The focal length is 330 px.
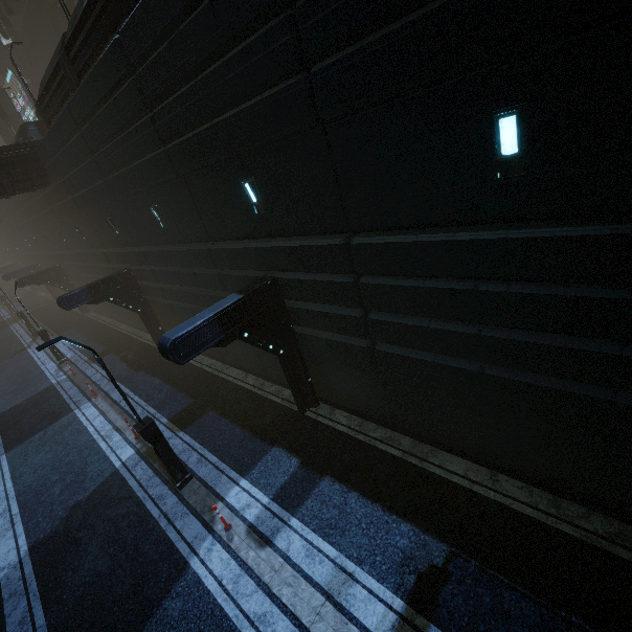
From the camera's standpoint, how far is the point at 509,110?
181 inches

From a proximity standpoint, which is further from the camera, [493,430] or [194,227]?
[194,227]

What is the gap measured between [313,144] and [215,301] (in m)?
8.02

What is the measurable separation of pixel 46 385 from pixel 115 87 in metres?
17.5

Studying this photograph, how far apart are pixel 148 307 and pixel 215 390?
7695mm

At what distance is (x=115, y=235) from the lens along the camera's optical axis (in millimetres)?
17454

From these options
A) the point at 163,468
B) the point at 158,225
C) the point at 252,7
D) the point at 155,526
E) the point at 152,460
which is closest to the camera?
the point at 252,7

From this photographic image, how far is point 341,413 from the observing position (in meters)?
11.1

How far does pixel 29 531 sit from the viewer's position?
34.0 feet

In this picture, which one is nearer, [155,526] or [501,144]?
[501,144]

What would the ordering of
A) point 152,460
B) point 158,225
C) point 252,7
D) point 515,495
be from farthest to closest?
point 158,225 > point 152,460 > point 515,495 > point 252,7

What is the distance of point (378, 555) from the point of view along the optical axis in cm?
719

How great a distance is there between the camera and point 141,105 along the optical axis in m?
9.70

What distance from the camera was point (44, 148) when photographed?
17167mm

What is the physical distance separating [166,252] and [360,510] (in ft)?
38.6

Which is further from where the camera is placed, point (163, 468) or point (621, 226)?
point (163, 468)

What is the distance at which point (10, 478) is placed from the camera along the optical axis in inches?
507

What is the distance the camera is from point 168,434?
1261cm

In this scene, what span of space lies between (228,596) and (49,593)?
5.01 metres

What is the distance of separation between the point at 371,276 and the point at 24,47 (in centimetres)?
5349

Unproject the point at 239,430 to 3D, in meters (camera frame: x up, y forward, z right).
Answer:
(-4.02, 11.78, -2.70)

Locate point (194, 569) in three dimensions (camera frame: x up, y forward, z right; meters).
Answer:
(-6.02, 7.96, -2.89)

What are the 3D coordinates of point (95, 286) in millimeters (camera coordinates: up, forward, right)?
(1512, 16827, -11122)
